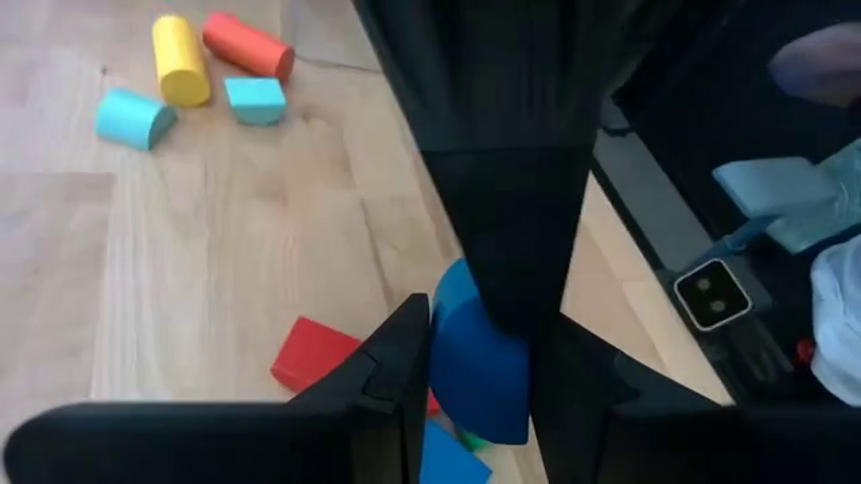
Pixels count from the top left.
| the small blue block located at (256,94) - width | 3.6 cm |
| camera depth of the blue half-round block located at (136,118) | 25.4 cm |
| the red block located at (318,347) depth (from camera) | 20.6 cm |
